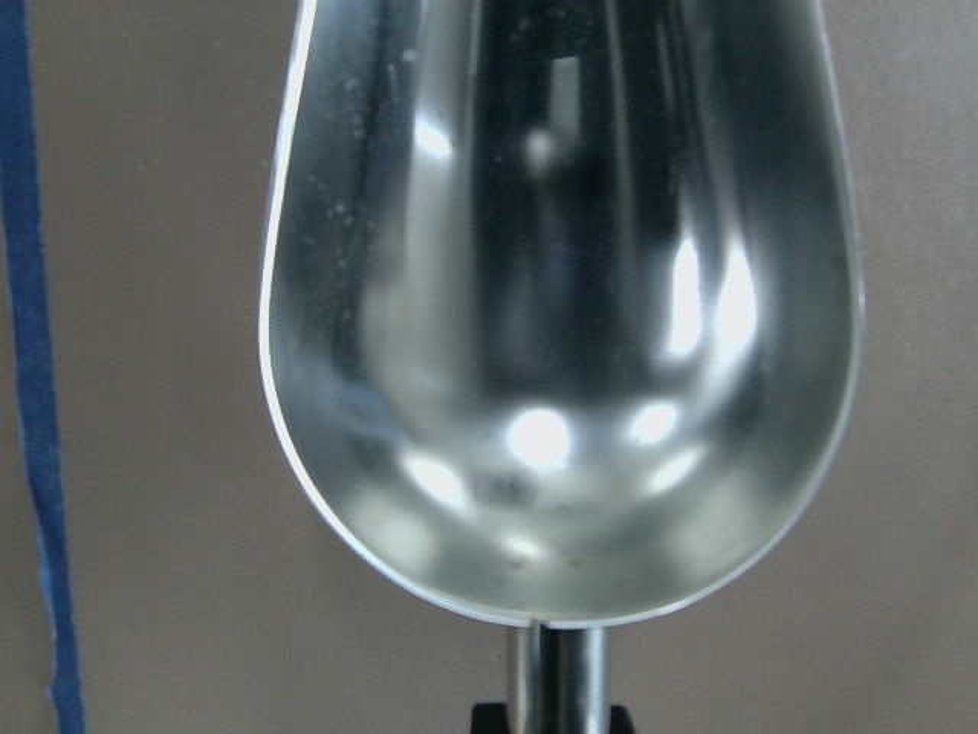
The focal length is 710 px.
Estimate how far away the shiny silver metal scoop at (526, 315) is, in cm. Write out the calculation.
Real size ~ 12.1 cm
Endpoints: (262, 315), (859, 315)
Apparent size = 859 - 262 = 597 px
Depth = focal length * real size / apparent size = 710 * 12.1 / 597 = 14.4 cm
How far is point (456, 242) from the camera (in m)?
0.139
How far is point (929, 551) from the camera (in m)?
0.199
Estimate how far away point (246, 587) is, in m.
0.196
